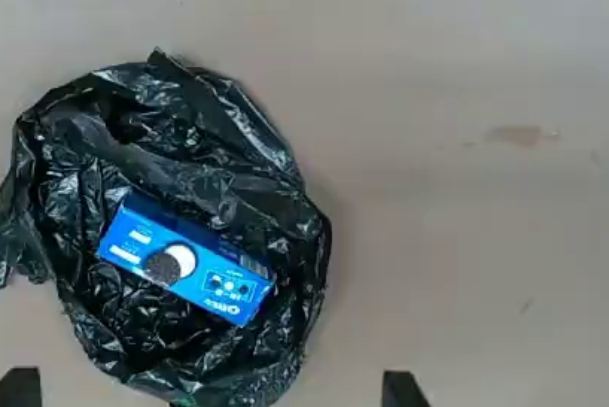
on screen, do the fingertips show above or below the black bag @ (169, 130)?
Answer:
In the image, the fingertips are below the black bag @ (169, 130).
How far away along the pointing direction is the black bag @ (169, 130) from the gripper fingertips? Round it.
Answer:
15 inches more.
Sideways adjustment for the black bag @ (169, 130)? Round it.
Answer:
3 inches to the left or so.
